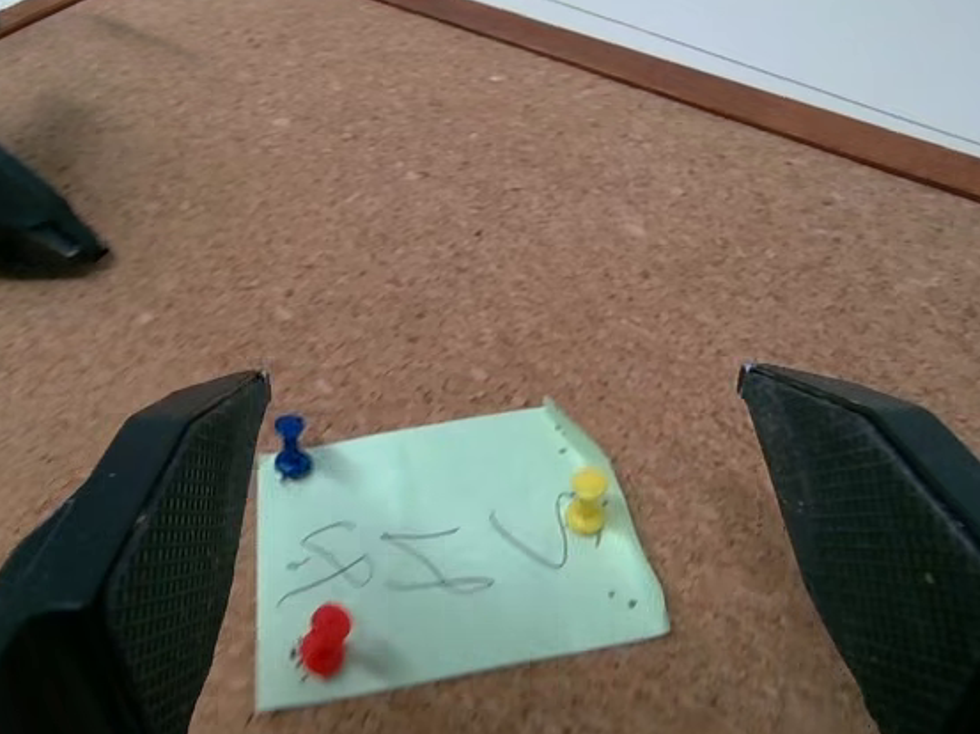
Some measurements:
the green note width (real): 4.9 centimeters.
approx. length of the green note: 7.3 centimeters.
